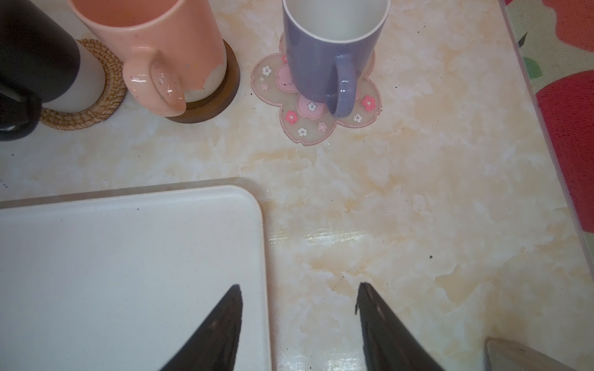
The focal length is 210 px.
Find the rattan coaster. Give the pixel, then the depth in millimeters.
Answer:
[96, 105], 231 millimeters

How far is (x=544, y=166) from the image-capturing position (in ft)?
0.758

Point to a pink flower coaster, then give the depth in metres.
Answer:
(308, 128), 0.236 metres

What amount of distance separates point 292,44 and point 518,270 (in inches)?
11.67

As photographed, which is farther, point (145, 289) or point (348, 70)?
point (145, 289)

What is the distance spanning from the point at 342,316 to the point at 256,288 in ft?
0.274

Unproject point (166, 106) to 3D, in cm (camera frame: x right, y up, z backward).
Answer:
(-10.1, 5.2, -16.0)

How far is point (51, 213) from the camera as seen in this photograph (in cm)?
20.7

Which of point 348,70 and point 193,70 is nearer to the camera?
point 348,70

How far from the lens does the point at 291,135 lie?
23.3cm

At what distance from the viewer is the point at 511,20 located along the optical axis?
309 millimetres

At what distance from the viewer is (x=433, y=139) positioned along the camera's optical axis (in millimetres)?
236

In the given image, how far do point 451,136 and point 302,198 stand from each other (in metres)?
0.184

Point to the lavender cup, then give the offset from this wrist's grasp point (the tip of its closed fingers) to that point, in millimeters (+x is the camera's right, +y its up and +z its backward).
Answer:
(321,48), offset (18, 145, -65)

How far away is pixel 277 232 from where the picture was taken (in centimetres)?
20.9

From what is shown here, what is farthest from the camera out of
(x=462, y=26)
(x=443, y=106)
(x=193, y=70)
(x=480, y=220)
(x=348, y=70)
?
(x=462, y=26)

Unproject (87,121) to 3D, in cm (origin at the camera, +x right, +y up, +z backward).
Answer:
(-23.1, 5.9, -22.8)

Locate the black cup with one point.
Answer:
(32, 42)

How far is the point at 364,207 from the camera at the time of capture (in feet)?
0.713

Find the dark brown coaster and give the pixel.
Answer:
(221, 99)

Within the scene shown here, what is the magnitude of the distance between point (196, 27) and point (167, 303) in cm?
22.4

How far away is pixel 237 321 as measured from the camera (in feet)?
0.297
